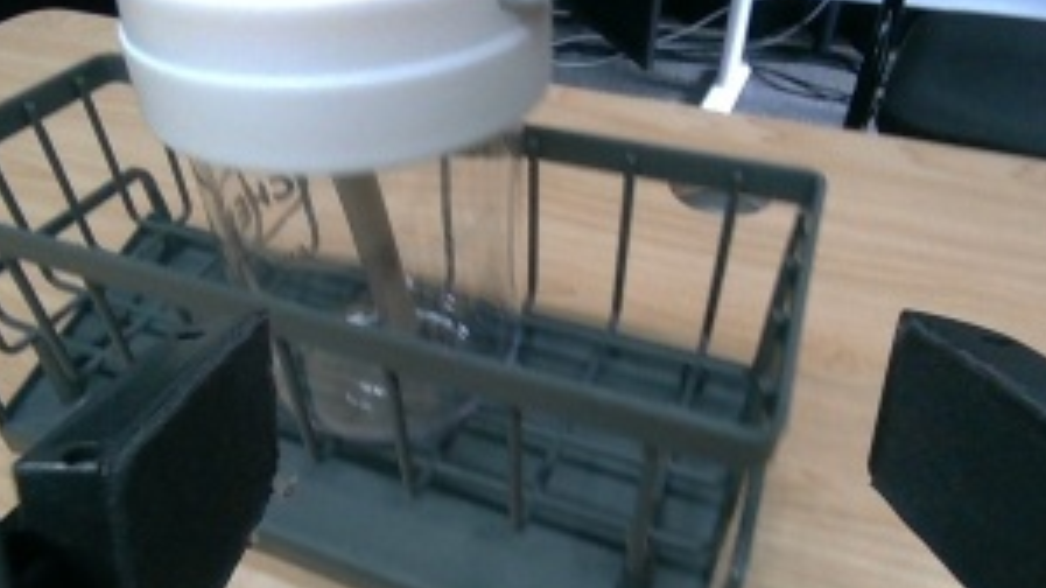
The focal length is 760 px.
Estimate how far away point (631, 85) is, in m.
1.80
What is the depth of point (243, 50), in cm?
12.1
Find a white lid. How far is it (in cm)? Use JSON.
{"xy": [337, 19], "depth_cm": 11.8}
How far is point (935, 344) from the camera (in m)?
0.08
